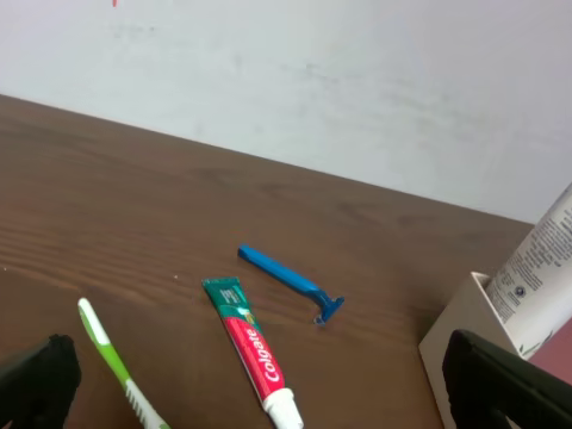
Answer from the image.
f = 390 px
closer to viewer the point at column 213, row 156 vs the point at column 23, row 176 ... The point at column 23, row 176.
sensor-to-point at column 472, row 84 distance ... 56.9 centimeters.
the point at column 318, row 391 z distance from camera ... 28.9 centimeters.
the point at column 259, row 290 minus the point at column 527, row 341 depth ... 8.5 centimeters.
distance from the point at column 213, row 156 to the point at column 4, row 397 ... 52.4 centimeters.
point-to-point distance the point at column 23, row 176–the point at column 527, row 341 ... 48.3 centimeters.
